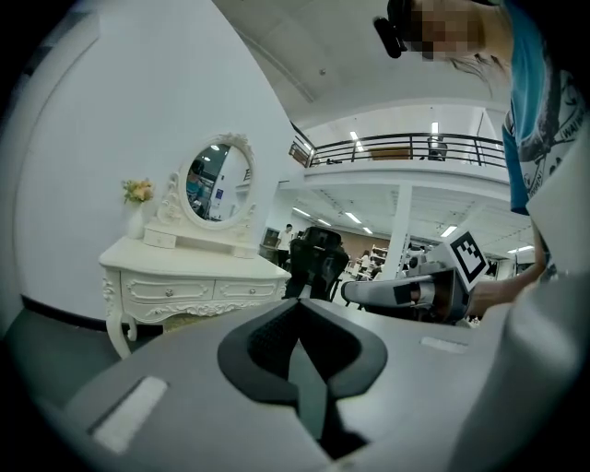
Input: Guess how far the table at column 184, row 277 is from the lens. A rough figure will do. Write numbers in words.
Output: forty-six centimetres
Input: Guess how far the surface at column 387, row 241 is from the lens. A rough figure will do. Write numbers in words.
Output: four hundred forty-eight centimetres
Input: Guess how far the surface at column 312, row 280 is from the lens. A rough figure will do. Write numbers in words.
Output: one hundred sixteen centimetres
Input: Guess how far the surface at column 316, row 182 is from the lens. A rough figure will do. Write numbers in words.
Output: three hundred twenty-three centimetres
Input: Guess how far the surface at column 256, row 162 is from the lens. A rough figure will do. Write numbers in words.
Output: ninety-nine centimetres
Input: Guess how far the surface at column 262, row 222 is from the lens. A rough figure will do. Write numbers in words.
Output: one hundred fifteen centimetres
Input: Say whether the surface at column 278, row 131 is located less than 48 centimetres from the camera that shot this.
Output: no
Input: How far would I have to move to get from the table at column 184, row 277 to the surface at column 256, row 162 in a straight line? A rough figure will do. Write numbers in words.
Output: ninety-one centimetres
